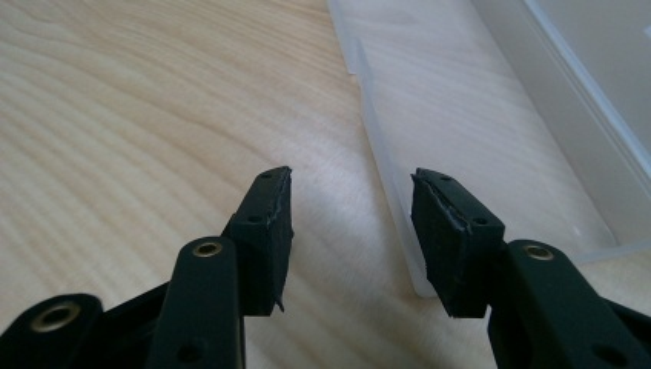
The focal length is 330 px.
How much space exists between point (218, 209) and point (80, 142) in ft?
0.231

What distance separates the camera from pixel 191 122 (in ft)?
0.453

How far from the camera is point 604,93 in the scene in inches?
4.53

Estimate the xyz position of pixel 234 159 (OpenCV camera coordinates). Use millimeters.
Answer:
(-35, -10, 129)

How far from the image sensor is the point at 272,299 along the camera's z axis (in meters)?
0.074

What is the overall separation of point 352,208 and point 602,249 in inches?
2.86

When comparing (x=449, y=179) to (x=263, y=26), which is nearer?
(x=449, y=179)

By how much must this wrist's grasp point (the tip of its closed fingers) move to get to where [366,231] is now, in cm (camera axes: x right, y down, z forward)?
(0.5, 0.9, 0.1)

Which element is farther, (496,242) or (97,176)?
(97,176)

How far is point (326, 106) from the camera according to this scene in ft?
0.452

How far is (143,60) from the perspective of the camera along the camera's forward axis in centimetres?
15.5

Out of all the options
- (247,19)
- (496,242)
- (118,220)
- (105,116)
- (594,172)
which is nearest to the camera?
(496,242)

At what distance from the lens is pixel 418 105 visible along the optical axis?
0.445 ft

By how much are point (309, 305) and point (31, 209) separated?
0.111 meters

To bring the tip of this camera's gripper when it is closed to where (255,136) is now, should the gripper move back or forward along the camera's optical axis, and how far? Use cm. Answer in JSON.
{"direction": "forward", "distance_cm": 2.1}

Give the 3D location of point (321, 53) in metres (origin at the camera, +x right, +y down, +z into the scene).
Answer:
(-0.001, -0.059, 0.151)

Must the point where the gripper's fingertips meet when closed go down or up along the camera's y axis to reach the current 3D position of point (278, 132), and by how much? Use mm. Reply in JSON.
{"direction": "up", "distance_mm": 27}

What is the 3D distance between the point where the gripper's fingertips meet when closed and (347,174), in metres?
0.015

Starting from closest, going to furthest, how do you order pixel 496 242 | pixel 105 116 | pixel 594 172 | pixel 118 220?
pixel 496 242 < pixel 594 172 < pixel 118 220 < pixel 105 116

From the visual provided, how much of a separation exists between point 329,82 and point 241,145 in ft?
0.152

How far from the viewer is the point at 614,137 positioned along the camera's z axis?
10.3 centimetres

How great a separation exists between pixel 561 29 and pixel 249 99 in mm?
132

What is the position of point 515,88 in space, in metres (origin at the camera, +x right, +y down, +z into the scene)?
(0.077, -0.039, 0.134)

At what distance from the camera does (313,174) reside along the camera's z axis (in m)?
0.124

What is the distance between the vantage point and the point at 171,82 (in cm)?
14.8

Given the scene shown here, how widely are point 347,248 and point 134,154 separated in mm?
93
